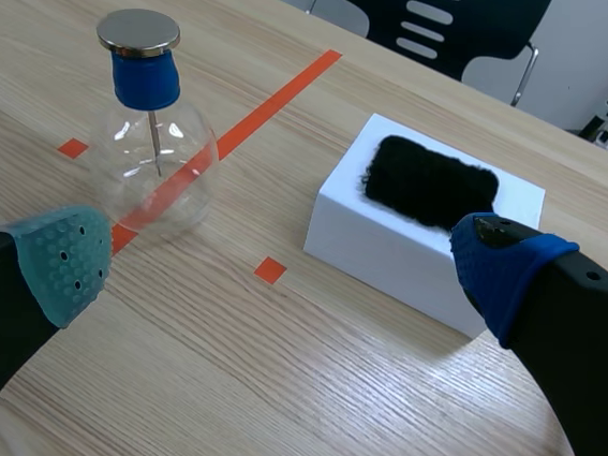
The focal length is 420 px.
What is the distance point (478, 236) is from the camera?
0.100m

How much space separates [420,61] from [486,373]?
0.879 metres

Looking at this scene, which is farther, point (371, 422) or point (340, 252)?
point (340, 252)

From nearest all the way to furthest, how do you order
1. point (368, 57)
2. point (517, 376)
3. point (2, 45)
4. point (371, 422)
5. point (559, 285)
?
point (559, 285)
point (371, 422)
point (517, 376)
point (2, 45)
point (368, 57)

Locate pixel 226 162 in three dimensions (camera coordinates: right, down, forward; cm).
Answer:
(-7.3, -6.2, 40.0)

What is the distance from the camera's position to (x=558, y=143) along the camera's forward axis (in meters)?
0.498

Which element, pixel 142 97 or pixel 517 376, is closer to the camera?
pixel 142 97

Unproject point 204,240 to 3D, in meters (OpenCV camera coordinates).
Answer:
(-0.081, 0.010, 0.347)

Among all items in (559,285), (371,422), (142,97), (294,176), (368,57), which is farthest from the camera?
(368,57)

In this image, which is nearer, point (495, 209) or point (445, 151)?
point (495, 209)

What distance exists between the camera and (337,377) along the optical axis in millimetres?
297

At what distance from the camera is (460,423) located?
11.40 inches

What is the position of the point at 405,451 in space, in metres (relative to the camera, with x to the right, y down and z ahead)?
(0.067, 0.146, 0.275)

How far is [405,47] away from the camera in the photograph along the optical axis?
1.006m

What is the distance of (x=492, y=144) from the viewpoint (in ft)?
1.566

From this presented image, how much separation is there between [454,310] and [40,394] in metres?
0.282

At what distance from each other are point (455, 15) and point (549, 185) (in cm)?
59.6

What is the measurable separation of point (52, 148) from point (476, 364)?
403mm

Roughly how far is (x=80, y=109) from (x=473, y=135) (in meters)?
0.424

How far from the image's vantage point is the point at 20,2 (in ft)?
1.645

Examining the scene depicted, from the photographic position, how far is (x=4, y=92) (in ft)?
1.349

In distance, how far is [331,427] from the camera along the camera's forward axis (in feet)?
0.910

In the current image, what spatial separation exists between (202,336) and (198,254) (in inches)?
2.68
